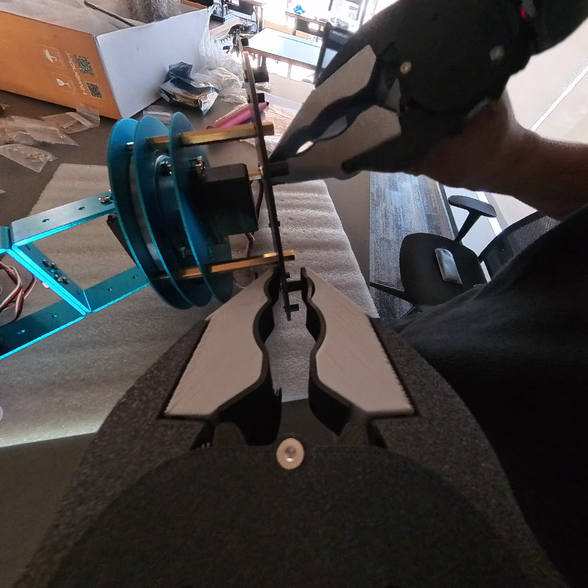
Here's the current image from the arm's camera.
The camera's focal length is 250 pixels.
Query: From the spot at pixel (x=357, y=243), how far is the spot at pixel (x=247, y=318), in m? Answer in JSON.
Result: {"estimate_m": 0.228}
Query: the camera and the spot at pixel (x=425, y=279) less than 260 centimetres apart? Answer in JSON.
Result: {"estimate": true}
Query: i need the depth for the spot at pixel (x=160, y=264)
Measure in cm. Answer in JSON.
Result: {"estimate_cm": 13.3}
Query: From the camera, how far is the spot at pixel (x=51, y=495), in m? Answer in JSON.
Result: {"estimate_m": 0.133}
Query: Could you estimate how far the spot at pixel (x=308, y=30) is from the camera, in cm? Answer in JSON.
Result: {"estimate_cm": 307.2}
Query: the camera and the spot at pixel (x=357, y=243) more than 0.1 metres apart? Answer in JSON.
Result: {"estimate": true}
